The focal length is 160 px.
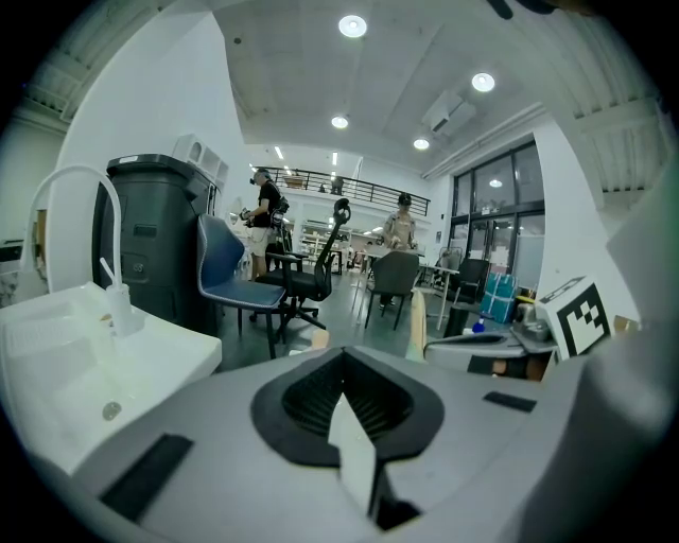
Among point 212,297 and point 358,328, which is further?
point 358,328

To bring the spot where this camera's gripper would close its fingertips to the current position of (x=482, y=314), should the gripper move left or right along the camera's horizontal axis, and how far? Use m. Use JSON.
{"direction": "right", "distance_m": 0.323}

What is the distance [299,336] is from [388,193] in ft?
19.283

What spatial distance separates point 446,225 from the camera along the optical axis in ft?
16.700

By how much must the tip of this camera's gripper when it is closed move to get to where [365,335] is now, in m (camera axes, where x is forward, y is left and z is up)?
(1.298, -0.214, -0.546)

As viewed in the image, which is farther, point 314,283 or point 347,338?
point 347,338

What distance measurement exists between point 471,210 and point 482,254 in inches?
60.87

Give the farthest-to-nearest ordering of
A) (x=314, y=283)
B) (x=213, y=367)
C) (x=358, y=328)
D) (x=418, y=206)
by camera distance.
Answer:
(x=418, y=206), (x=358, y=328), (x=314, y=283), (x=213, y=367)

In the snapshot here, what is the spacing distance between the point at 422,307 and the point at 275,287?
886 millimetres

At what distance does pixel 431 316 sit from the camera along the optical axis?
80.79 inches

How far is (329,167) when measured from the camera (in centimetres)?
550.9

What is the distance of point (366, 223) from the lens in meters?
5.528

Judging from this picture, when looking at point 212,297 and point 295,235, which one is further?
point 295,235

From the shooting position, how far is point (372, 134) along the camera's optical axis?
446.9 centimetres

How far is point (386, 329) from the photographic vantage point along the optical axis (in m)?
1.607

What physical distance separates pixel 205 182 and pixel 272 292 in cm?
70.1

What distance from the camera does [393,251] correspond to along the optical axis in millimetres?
1281

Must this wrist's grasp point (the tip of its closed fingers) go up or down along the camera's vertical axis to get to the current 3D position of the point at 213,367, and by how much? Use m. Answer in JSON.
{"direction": "down", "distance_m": 0.138}

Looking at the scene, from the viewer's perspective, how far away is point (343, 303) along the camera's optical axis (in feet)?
7.108

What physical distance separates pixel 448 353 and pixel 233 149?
11.529ft

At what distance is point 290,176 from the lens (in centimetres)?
520.2

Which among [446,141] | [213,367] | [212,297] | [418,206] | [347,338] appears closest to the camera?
[213,367]

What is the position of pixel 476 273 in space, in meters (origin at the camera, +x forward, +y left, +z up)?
(1.952, -1.998, -0.032)

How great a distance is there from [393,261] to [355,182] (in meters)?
5.151

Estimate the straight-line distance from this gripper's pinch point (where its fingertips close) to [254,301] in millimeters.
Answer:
718

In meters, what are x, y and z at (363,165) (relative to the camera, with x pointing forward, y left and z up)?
(5.263, -0.809, 3.884)

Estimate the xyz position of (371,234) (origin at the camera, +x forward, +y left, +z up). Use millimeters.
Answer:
(5479, -1067, 1268)
